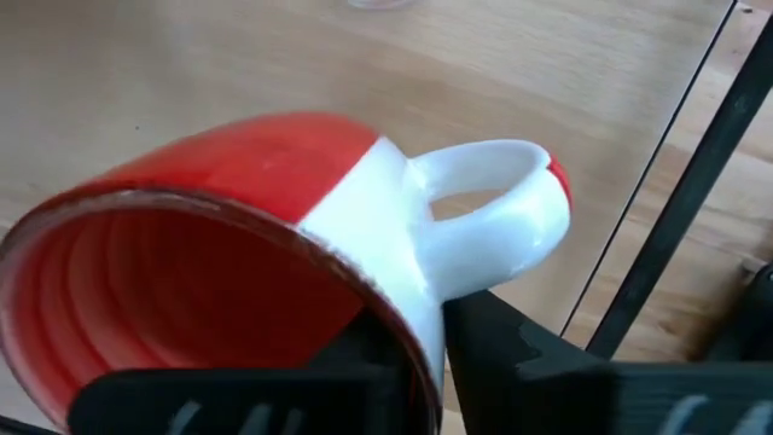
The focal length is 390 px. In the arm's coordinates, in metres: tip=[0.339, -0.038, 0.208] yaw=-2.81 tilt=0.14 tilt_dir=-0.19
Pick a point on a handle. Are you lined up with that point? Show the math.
Handle: at (478, 247)
Where the gripper would land: (433, 284)
Error right in the picture ≈ 0.009 m
Error up in the picture ≈ 0.020 m
Picture right, in the arm's axes = (cos(yaw), sin(yaw)) = (cos(-2.81), sin(-2.81)) = (-0.946, -0.326)
Picture up, in the arm's axes = (-sin(yaw), cos(yaw)) = (0.326, -0.946)
Move = error right × picture right + error up × picture up = 0.009 × (-0.946, -0.326) + 0.020 × (0.326, -0.946) = (-0.002, -0.022) m
New position = tip + move = (0.339, -0.038) + (-0.002, -0.022) = (0.337, -0.060) m
Length of the move = √((-0.002)² + (-0.022)²) = 0.022 m
Lined up (within 0.02 m)? 0.022 ≥ 0.02, so no
